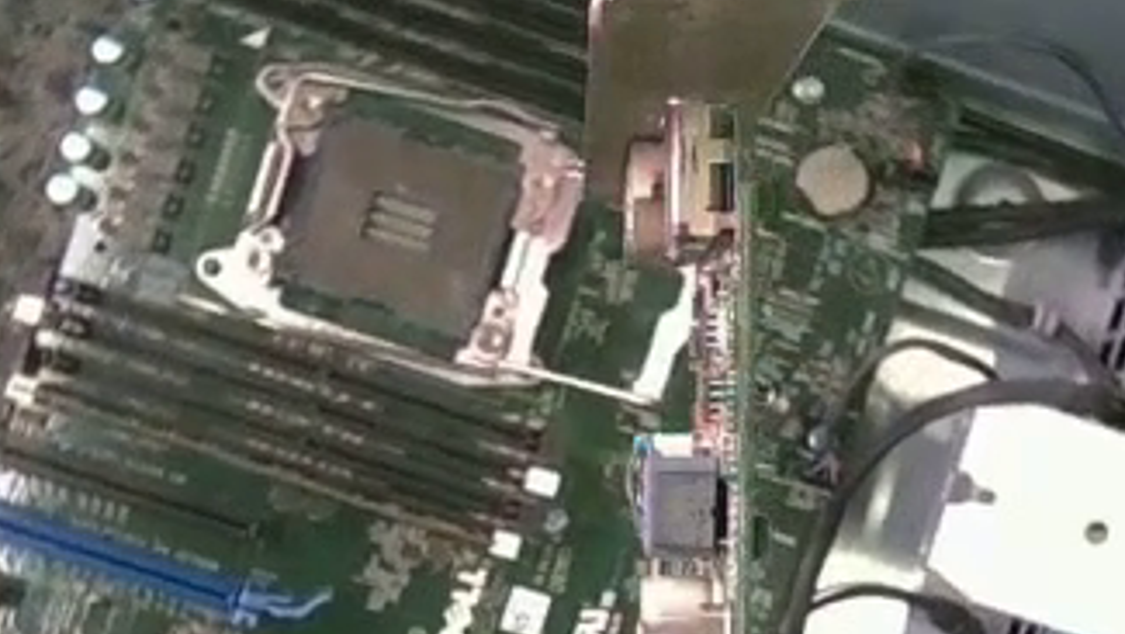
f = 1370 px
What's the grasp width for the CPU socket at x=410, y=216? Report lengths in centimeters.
8.6cm
